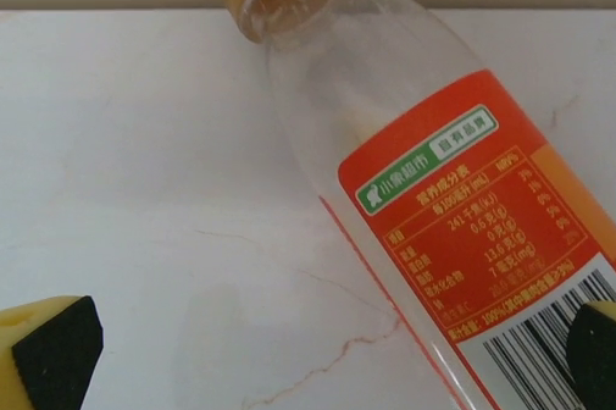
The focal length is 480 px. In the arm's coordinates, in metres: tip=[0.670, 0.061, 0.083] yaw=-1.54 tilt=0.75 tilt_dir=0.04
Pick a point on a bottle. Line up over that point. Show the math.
Bottle: pixel (425, 161)
Spot straight below the gripper: (334, 309)
Offset right in the image: about 0.021 m
Offset up in the image: about 0.034 m
Image right, in the arm's axes = (cos(yaw), sin(yaw)) = (cos(-1.54), sin(-1.54)) = (0.031, -1.000)
Image up, in the arm's axes = (-sin(yaw), cos(yaw)) = (1.000, 0.031)
Move = offset right * image right + offset up * image up = 0.021 * (0.031, -1.000) + 0.034 * (1.000, 0.031) = (0.035, -0.020) m
Goal = tip + move = (0.670, 0.061) + (0.035, -0.020) = (0.705, 0.041) m
Distance to move = sqrt(0.035^2 + (-0.020)^2) = 0.040 m
Lined up already (within 0.02 m)? 0.040 >= 0.02, so no
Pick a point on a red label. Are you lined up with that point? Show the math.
Red label: pixel (493, 232)
Spot straight below the gripper: (334, 309)
Offset right in the image: about 0.035 m
Offset up in the image: about 0.019 m
Image right, in the arm's axes = (cos(yaw), sin(yaw)) = (cos(-1.54), sin(-1.54)) = (0.031, -1.000)
Image up, in the arm's axes = (-sin(yaw), cos(yaw)) = (1.000, 0.031)
Move = offset right * image right + offset up * image up = 0.035 * (0.031, -1.000) + 0.019 * (1.000, 0.031) = (0.020, -0.034) m
Goal = tip + move = (0.670, 0.061) + (0.020, -0.034) = (0.690, 0.027) m
Distance to move = sqrt(0.020^2 + (-0.034)^2) = 0.039 m
Lined up (within 0.02 m)? 0.039 >= 0.02, so no
